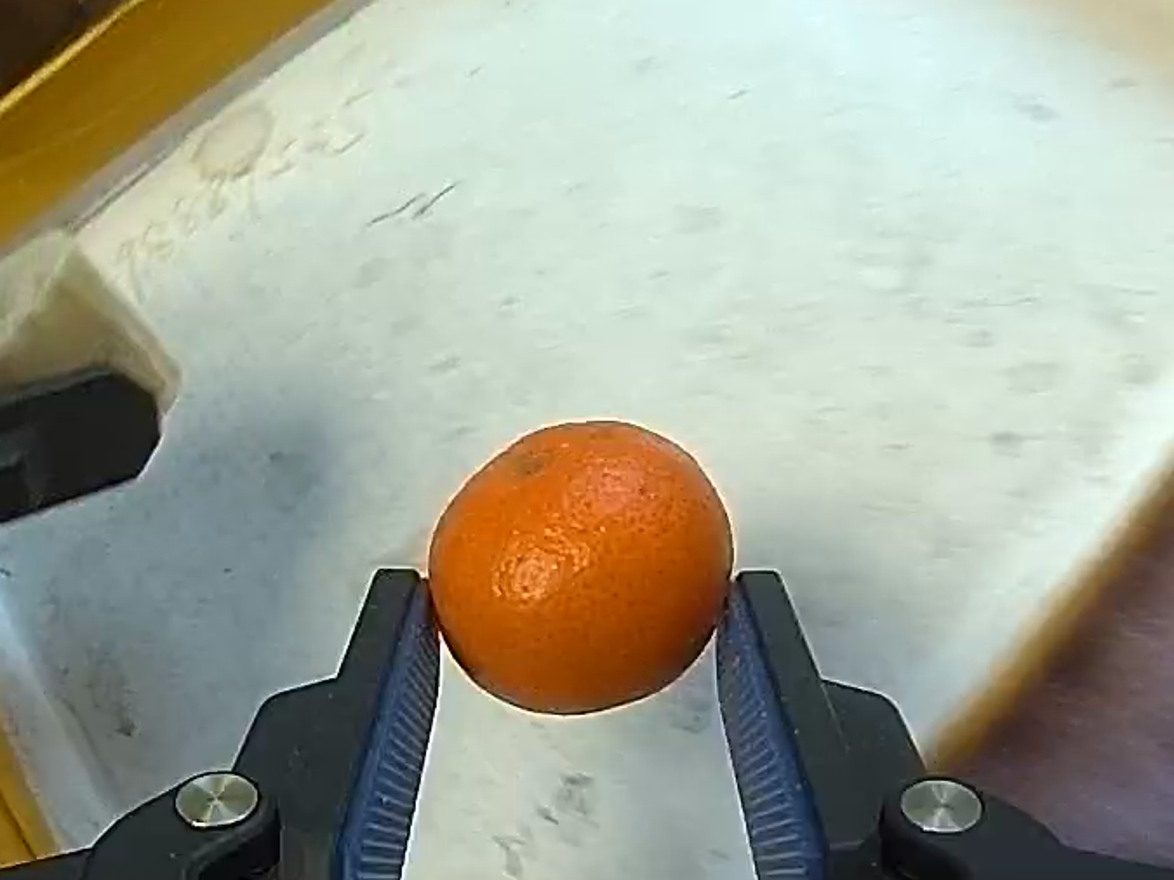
Prompt: Which way, right or left, should the chunk be shifted to be centred horizontally in the image?
Response: Right.

Prompt: Check this for me: is the orange mandarin narrower than 3 in?
Response: Yes.

Prompt: To end up at the orange mandarin, should the chunk be nudged left or right?
Response: Right.

Prompt: Relative to the chunk, is the orange mandarin up or down in the image?
Response: Down.

